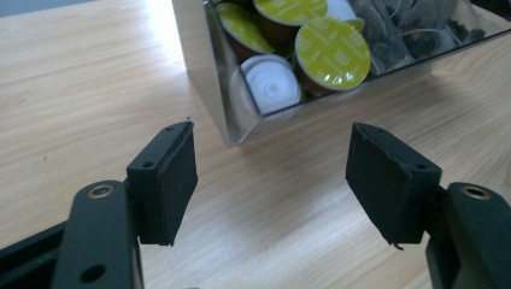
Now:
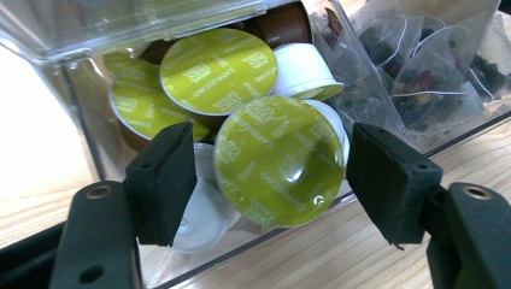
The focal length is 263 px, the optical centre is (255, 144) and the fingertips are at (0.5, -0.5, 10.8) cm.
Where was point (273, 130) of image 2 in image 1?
[329, 35]
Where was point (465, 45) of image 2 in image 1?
[444, 9]
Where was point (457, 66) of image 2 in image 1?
[438, 17]
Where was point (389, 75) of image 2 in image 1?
[393, 22]
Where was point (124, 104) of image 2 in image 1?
[227, 21]
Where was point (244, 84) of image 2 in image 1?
[308, 10]
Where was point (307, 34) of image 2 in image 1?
out of view
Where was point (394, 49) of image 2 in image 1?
[395, 9]
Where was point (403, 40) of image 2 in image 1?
[400, 4]
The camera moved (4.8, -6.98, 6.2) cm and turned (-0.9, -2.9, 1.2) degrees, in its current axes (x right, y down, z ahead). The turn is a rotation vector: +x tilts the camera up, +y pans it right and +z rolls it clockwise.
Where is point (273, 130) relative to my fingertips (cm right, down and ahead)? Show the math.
Match in image 1: (329, 35)
Lens distortion: small
Without the rotation = (329, 35) rotated by (0.9, 2.9, -1.2) degrees = (342, 27)
Shift in y = 27 - 130 = -103 px
Pixels from centre = 27 - 144 = -117 px
Depth = (focal length * move down - pixels from centre * move ahead) / shift = (263 * (-6.98) - (-117) * 6.2) / (-103) = (-1835.74 - (-725.4)) / (-103) = -1110.34 / (-103) = 10.8 cm
Right of the camera = (x - centre x) * depth / focal length = (273 - 255) * 10.8 / 263 = 0.7 cm
Down from the camera = (y - centre y) * depth / focal length = (130 - 144) * 10.8 / 263 = -0.6 cm
From the fingertips = (right, down, depth) - fingertips = (0.7, -0.6, 10.8) - (0.5, -0.5, 10.8) = (0.2, -0.1, 0.0) cm
Would the fingertips close on that exact spot? yes
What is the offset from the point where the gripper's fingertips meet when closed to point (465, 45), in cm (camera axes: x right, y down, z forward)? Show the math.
Match in image 1: (444, 9)
Lens distortion: small
Without the rotation = (444, 9) rotated by (0.9, 2.9, -1.2) degrees = (464, -6)
Shift in y = -6 - 45 = -51 px
Pixels from centre = -6 - 144 = -150 px
Depth = (focal length * move down - pixels from centre * move ahead) / shift = (263 * (-6.98) - (-150) * 6.2) / (-51) = (-1835.74 - (-930)) / (-51) = -905.74 / (-51) = 17.8 cm
Right of the camera ~ 14.4 cm
Down from the camera ~ -6.8 cm
From the fingertips = (right, down, depth) - fingertips = (14.4, -6.8, 17.8) - (0.5, -0.5, 10.8) = (13.9, -6.3, 7.0) cm
Would the fingertips close on that exact spot? no
